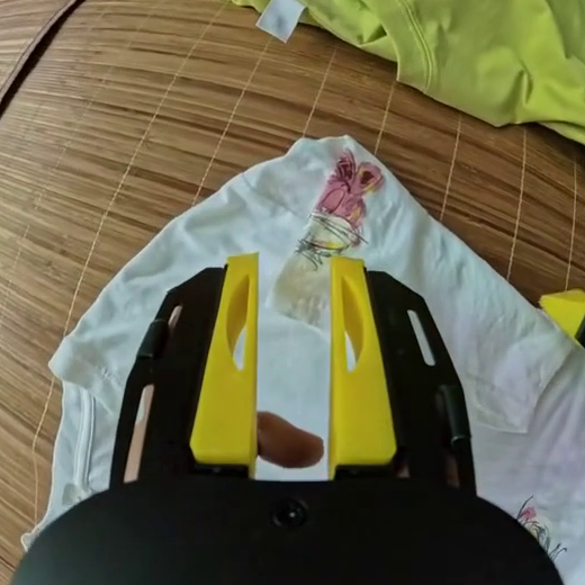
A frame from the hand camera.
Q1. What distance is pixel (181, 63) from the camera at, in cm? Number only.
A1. 27.6

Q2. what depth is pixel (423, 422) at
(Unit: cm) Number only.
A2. 7.0

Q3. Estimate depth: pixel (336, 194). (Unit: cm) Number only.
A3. 26.3

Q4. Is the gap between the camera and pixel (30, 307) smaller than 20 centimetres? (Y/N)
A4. N

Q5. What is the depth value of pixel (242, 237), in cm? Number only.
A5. 26.6

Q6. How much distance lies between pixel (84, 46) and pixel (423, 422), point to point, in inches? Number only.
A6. 19.4

